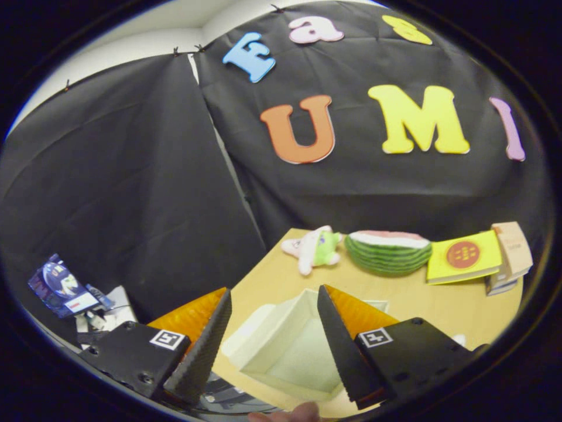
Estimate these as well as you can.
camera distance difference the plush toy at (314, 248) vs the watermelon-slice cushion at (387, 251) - 19.0 cm
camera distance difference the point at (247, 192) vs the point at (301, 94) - 43.0 cm
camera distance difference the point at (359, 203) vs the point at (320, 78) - 20.5 cm
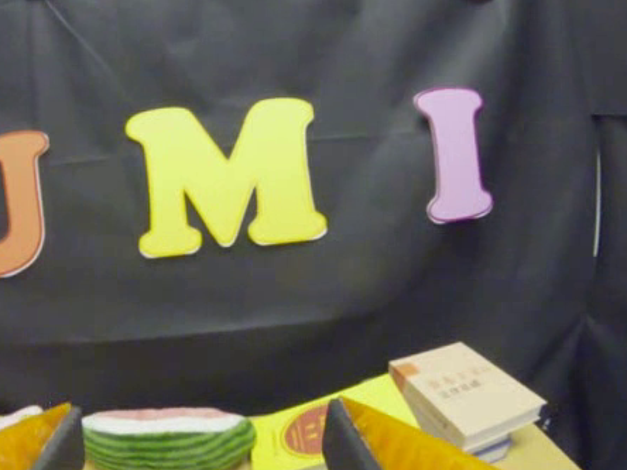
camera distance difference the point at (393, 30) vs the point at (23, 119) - 11.9 cm
